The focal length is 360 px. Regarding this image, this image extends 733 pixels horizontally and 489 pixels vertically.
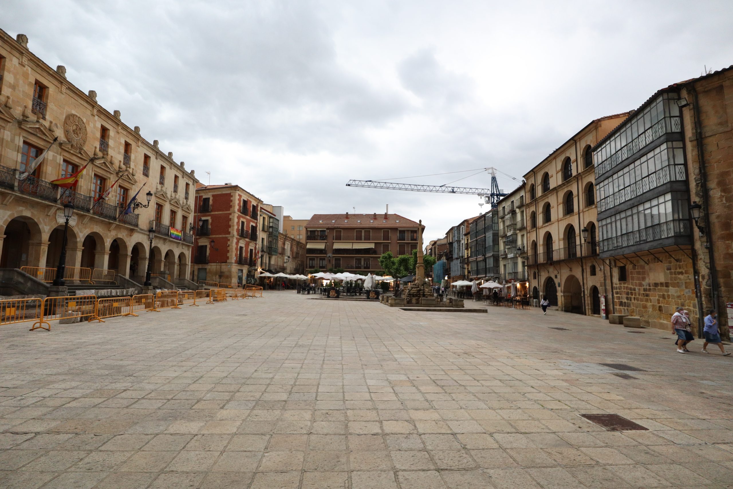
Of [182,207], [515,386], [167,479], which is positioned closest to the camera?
[167,479]

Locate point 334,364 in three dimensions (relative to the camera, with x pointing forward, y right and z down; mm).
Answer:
(7016, -620, 2329)

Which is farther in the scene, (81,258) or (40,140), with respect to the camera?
(81,258)

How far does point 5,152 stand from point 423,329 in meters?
20.2

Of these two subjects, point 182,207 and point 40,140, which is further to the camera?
point 182,207

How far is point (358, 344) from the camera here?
9.34m

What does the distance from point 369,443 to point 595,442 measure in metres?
2.32

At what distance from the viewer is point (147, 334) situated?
10055 mm

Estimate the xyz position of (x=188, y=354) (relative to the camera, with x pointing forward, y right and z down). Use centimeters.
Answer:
(757, -372, 230)

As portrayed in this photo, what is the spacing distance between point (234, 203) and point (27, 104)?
26.4 meters

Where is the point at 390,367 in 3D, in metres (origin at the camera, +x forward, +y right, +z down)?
(6.84, 0.46, 2.34)

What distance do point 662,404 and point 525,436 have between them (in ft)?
9.14

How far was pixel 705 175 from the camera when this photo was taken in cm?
1462

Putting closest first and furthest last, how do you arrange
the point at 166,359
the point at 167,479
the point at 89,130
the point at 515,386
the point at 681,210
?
the point at 167,479, the point at 515,386, the point at 166,359, the point at 681,210, the point at 89,130

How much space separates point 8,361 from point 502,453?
821 centimetres

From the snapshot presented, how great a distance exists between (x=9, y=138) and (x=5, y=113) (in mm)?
1098

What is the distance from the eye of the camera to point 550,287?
30.8 meters

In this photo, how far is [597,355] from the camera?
29.3 feet

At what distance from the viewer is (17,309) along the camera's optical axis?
39.0 feet

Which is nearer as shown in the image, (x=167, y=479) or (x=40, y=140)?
(x=167, y=479)

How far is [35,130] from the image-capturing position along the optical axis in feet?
59.1

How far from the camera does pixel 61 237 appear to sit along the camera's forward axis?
841 inches

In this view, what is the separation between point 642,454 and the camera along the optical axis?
11.3ft
